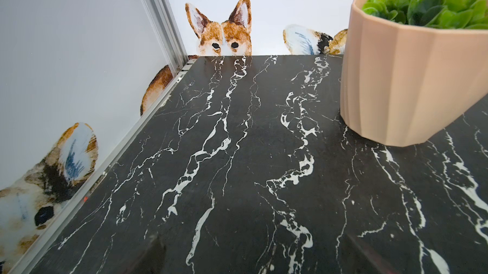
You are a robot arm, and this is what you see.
In tool coordinates, the vertical delta from the gripper's pointing axis to the pink plant pot near (408,89) is 5.6cm up.
In the gripper's forward direction, the gap from the tips to the pink plant pot near (408,89) measures 9.0cm.
Relative to the jaws, the side-to-side position of the pink plant pot near (408,89) is 12.7cm to the right.
